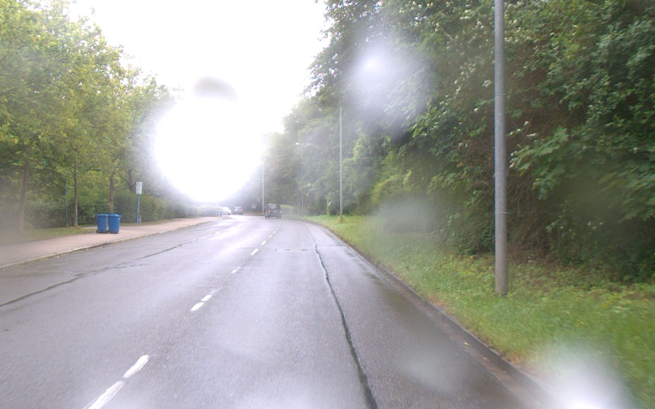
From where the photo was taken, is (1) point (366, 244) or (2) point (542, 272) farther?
(1) point (366, 244)

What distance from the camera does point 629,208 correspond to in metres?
8.61

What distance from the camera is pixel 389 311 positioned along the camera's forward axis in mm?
10073

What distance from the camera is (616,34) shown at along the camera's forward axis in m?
8.89

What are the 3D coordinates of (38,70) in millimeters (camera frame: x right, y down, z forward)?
(-9702, -4313, 23186)

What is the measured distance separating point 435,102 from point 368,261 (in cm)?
637

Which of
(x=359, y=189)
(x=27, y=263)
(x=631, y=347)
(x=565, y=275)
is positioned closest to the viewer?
(x=631, y=347)

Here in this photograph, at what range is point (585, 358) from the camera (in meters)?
5.88

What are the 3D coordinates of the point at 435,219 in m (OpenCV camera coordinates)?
(3.37, 0.45, 21.56)

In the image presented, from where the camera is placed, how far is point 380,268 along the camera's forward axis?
1683 cm

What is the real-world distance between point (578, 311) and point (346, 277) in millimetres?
7718

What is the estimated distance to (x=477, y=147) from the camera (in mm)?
12258

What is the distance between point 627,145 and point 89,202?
4759 cm

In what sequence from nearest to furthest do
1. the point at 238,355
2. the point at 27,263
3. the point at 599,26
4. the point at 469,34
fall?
1. the point at 238,355
2. the point at 599,26
3. the point at 469,34
4. the point at 27,263

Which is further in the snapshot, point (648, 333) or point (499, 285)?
point (499, 285)

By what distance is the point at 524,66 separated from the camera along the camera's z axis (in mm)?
10833

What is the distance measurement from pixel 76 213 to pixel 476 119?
35524 millimetres

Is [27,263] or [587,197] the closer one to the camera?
[587,197]

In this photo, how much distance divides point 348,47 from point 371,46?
0.64 metres

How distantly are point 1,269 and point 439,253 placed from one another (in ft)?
37.8

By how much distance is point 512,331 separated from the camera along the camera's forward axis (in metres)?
7.13

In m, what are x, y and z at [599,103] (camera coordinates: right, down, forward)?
(3.74, -1.32, 9.51)

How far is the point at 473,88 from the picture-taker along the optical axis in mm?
11947
